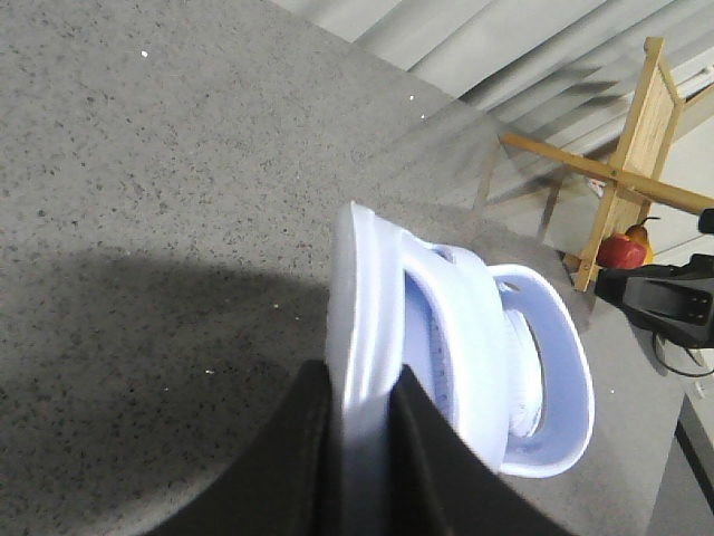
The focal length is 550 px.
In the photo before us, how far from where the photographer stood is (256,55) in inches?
17.40

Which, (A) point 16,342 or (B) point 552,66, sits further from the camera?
(B) point 552,66

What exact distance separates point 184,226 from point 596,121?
1.190 metres

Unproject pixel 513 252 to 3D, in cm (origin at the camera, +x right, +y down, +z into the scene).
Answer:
(21.3, 0.9, 75.3)

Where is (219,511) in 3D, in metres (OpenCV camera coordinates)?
(-0.016, 0.030, 0.063)

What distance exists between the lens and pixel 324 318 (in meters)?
0.367

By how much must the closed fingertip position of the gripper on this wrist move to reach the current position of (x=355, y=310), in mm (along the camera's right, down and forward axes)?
(0, -19, 2)

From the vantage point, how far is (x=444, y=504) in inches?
2.65

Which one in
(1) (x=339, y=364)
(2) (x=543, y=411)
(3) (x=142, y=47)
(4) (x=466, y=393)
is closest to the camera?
(1) (x=339, y=364)

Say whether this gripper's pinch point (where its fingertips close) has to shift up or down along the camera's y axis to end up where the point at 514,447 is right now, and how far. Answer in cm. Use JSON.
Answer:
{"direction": "down", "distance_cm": 5.0}

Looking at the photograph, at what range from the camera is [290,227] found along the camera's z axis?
1.248ft

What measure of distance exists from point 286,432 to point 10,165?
0.725ft

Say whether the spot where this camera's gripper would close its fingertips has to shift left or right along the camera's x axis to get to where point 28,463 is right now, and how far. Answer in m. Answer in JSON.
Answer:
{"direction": "left", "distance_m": 0.118}

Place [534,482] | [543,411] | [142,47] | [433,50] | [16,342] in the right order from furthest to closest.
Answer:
[433,50] > [534,482] > [142,47] > [543,411] > [16,342]

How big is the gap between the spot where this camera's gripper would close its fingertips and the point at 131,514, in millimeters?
154

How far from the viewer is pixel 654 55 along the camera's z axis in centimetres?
88.7

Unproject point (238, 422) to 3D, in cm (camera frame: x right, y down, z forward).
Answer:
(-6.0, 8.8, 27.7)

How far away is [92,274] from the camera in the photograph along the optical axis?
250 millimetres

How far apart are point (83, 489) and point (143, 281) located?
0.313 feet

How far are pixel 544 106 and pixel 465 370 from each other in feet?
3.357

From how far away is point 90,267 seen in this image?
0.824ft

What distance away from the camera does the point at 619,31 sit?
89.2 centimetres

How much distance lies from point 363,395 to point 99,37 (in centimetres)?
29.5

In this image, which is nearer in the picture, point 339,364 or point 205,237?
point 339,364

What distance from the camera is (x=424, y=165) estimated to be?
63.0 centimetres

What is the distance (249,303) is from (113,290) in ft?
0.270

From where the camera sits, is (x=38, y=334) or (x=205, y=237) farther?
(x=205, y=237)
